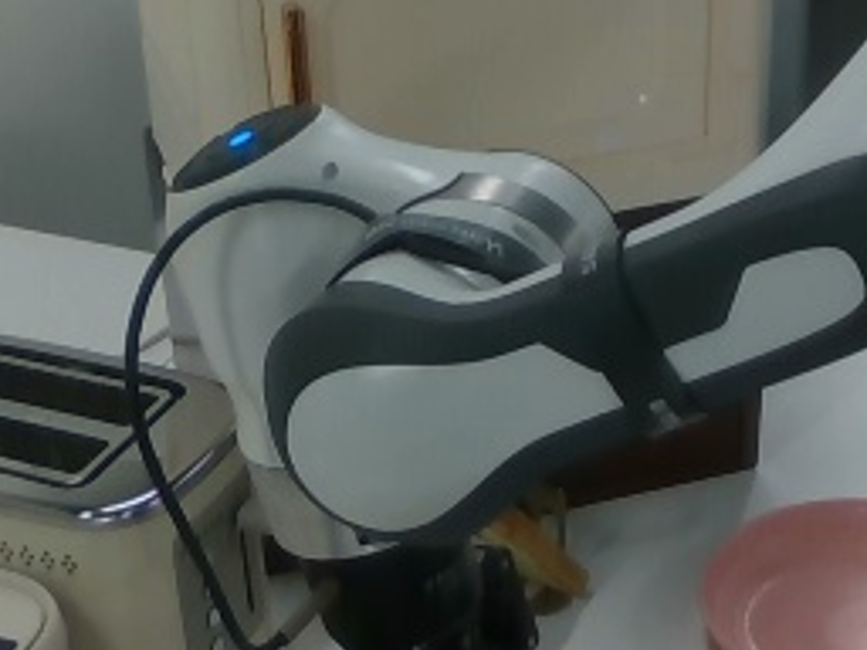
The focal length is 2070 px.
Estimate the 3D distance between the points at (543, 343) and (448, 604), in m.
0.235
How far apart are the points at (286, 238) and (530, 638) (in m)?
0.280
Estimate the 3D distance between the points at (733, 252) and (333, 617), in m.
0.312
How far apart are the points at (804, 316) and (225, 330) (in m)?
0.255
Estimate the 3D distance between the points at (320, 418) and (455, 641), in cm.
24.9
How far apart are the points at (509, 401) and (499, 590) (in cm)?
28.9
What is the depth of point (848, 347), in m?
0.643
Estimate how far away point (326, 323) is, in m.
0.705
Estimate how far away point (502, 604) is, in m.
0.967
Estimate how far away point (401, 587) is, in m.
0.869
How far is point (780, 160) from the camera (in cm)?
64.0
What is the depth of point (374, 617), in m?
0.876
